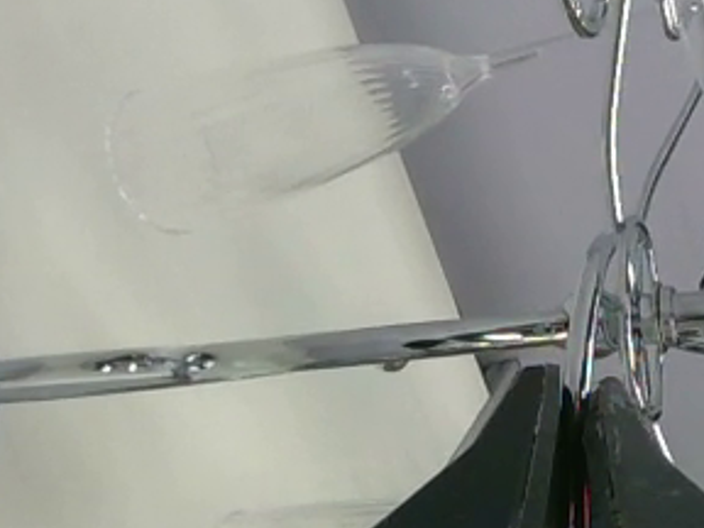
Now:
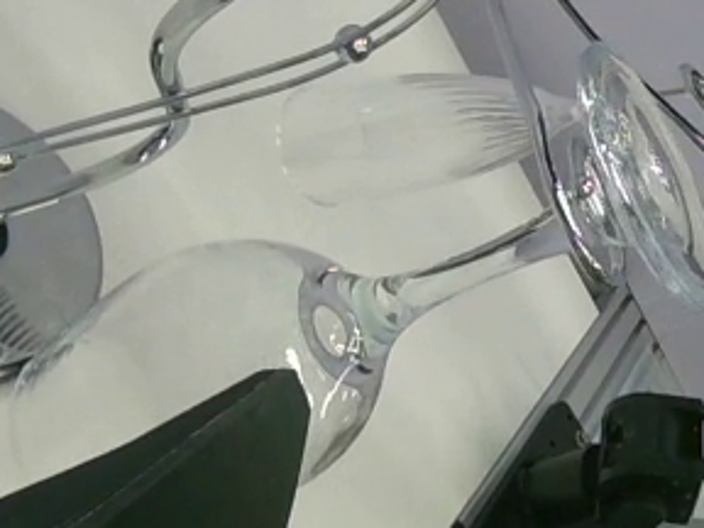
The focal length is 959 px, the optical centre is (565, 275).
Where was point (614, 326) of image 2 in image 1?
hidden
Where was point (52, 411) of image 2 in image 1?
out of view
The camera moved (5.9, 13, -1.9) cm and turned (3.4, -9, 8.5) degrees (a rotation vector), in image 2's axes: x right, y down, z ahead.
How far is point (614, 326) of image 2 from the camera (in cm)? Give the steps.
Match in image 1: hidden, so can't triangulate
Depth ≈ 93.4 cm
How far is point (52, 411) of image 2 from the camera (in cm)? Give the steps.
Match in image 1: out of view, so can't triangulate
Depth ≈ 44.1 cm
